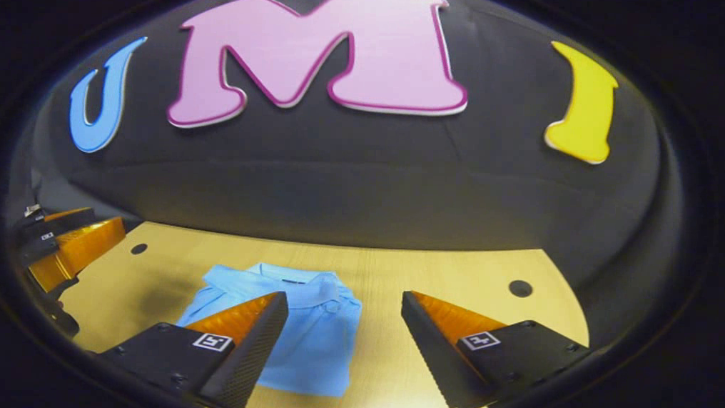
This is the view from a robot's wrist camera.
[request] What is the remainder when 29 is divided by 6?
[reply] The remainder is 5.
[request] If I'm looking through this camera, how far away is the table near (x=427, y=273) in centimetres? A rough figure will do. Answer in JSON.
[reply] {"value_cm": 42}
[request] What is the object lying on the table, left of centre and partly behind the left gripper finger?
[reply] It is a light blue collared shirt.
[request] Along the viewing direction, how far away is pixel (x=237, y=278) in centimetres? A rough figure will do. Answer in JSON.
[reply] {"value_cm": 34}
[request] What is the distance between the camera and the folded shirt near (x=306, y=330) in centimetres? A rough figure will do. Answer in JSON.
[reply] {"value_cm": 28}
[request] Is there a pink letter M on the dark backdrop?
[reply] Yes, a pink letter M is displayed on the dark backdrop.
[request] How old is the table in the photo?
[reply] The photo cannot show that.
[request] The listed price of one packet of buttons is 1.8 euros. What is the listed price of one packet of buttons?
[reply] 1.8 euros
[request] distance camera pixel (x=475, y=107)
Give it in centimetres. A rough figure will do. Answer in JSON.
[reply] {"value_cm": 25}
